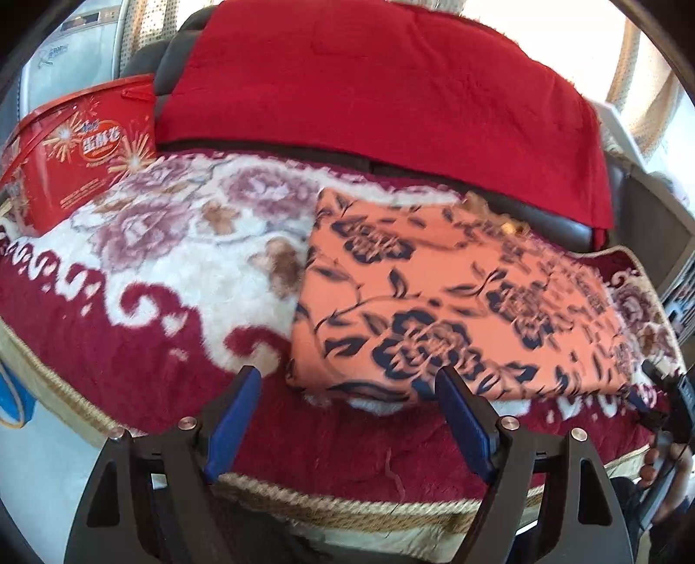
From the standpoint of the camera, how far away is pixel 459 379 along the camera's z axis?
0.098 meters

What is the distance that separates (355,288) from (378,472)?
0.133 meters

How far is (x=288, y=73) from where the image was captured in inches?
16.22

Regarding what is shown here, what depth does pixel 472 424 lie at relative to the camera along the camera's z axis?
0.073 m

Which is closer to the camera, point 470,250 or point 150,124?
point 470,250

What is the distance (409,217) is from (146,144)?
50.2cm

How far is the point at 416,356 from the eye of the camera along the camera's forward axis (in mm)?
168

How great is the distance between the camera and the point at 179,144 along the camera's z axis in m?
0.430

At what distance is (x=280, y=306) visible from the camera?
0.688ft

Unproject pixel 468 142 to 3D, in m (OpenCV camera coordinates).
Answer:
(0.259, -0.329, 0.454)

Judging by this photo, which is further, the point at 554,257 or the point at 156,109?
the point at 156,109

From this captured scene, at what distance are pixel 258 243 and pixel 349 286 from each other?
10.7cm

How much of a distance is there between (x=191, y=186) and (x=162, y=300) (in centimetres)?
19.1

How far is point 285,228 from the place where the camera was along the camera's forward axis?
0.897 feet

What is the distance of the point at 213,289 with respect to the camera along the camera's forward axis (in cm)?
19.5

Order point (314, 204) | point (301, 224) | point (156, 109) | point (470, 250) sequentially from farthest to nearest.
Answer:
point (156, 109), point (314, 204), point (301, 224), point (470, 250)

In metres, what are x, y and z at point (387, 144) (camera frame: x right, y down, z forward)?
(0.082, -0.303, 0.461)
